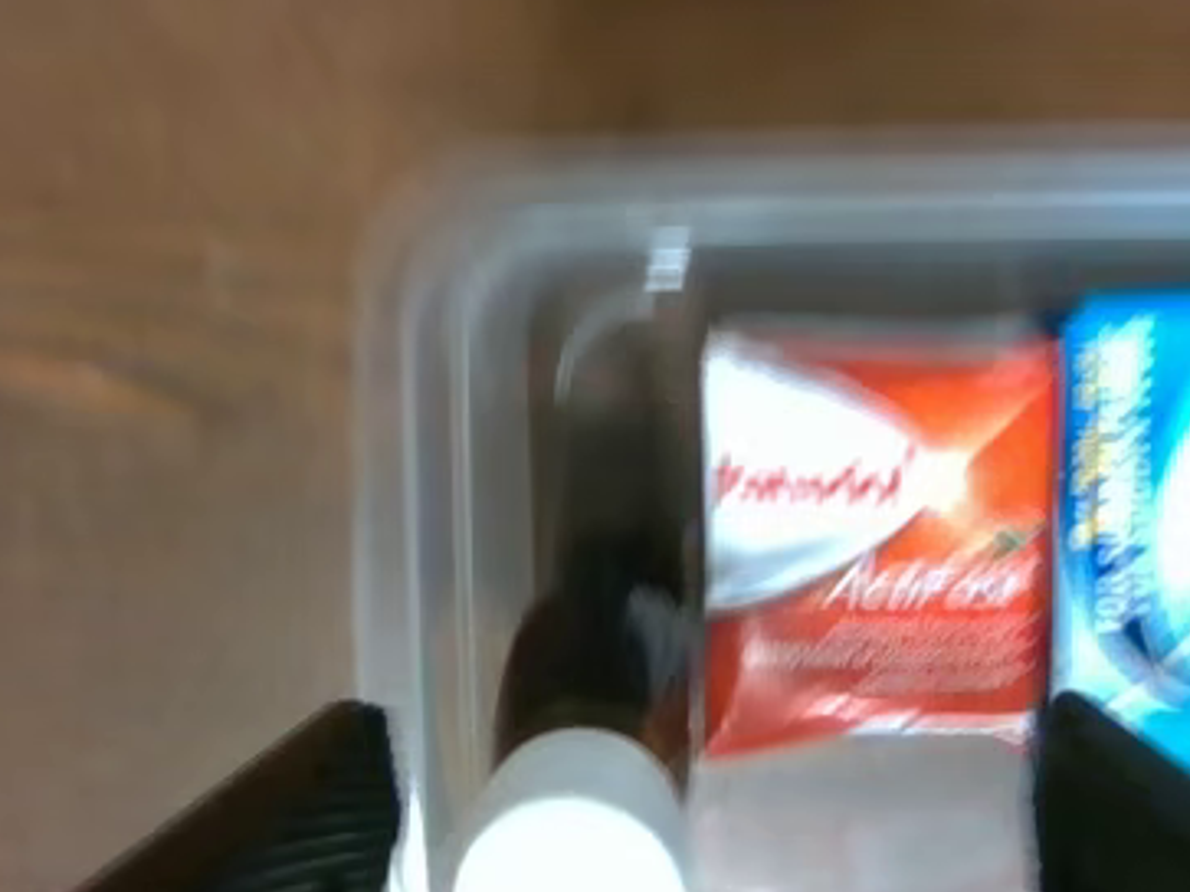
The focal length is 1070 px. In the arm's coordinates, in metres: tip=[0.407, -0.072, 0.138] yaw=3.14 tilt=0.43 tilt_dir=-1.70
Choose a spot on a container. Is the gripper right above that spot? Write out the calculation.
Container: pixel (893, 227)
Where the gripper would land: (643, 498)
Error right in the image ≈ 0.057 m
Error up in the image ≈ 0.063 m
Image right, in the arm's axes = (cos(yaw), sin(yaw)) = (cos(3.14), sin(3.14)) = (-1.000, 0.002)
Image up, in the arm's axes = (-sin(yaw), cos(yaw)) = (-0.002, -1.000)
Move = error right · image right + error up · image up = 0.057 · (-1.000, 0.002) + 0.063 · (-0.002, -1.000) = (-0.057, -0.063) m
New position = tip + move = (0.407, -0.072) + (-0.057, -0.063) = (0.350, -0.135) m
Length of the move = √((-0.057)² + (-0.063)²) = 0.085 m
Lined up (within 0.02 m)? 0.085 ≥ 0.02, so no
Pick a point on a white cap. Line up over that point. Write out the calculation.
White cap: pixel (572, 864)
Where the gripper would land: (643, 498)
Error right in the image ≈ -0.011 m
Error up in the image ≈ -0.027 m
Image right, in the arm's axes = (cos(yaw), sin(yaw)) = (cos(3.14), sin(3.14)) = (-1.000, 0.002)
Image up, in the arm's axes = (-sin(yaw), cos(yaw)) = (-0.002, -1.000)
Move = error right · image right + error up · image up = -0.011 · (-1.000, 0.002) + (-0.027) · (-0.002, -1.000) = (0.011, 0.027) m
New position = tip + move = (0.407, -0.072) + (0.011, 0.027) = (0.418, -0.045) m
Length of the move = √(0.011² + 0.027²) = 0.029 m
Lined up already (within 0.02 m)? 0.029 ≥ 0.02, so no
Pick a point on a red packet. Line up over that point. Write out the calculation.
Red packet: pixel (880, 450)
Where the gripper would land: (643, 498)
Error right in the image ≈ 0.045 m
Error up in the image ≈ 0.016 m
Image right, in the arm's axes = (cos(yaw), sin(yaw)) = (cos(3.14), sin(3.14)) = (-1.000, 0.002)
Image up, in the arm's axes = (-sin(yaw), cos(yaw)) = (-0.002, -1.000)
Move = error right · image right + error up · image up = 0.045 · (-1.000, 0.002) + 0.016 · (-0.002, -1.000) = (-0.045, -0.016) m
New position = tip + move = (0.407, -0.072) + (-0.045, -0.016) = (0.362, -0.088) m
Length of the move = √((-0.045)² + (-0.016)²) = 0.048 m
Lined up already (within 0.02 m)? 0.048 ≥ 0.02, so no
